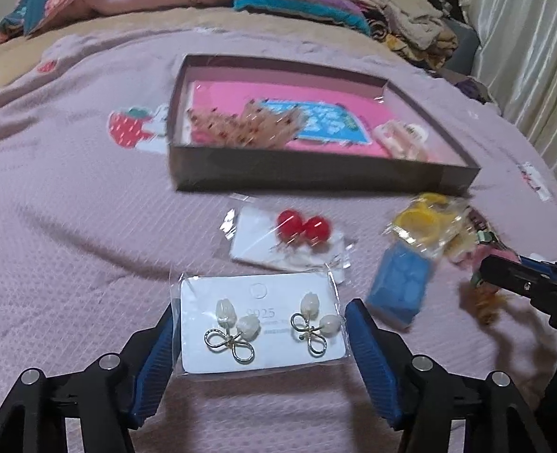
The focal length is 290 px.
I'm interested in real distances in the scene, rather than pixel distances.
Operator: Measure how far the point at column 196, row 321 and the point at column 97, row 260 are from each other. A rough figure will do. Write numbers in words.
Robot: nine centimetres
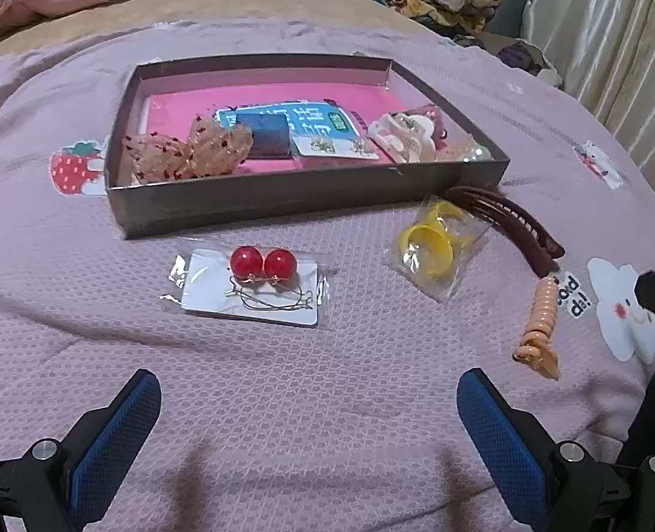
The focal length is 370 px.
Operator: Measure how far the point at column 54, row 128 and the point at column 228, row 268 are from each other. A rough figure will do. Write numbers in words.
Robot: twenty-six centimetres
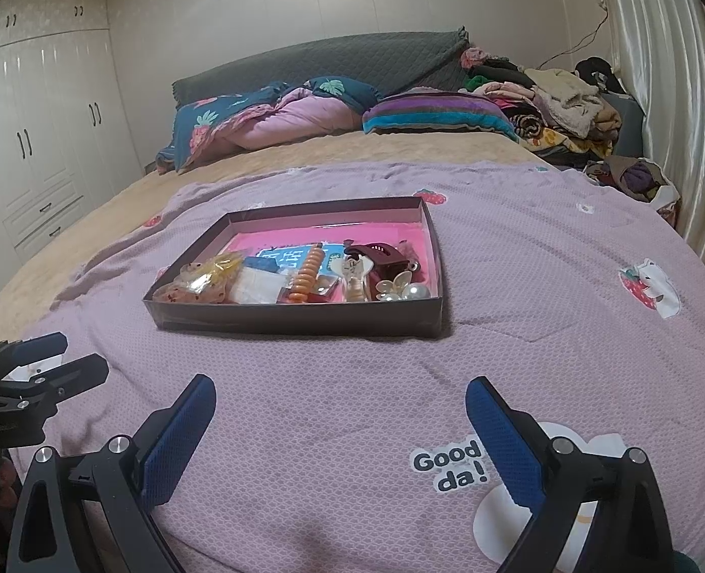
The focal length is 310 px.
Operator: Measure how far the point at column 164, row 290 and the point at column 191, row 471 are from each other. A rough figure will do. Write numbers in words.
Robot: twenty-one centimetres
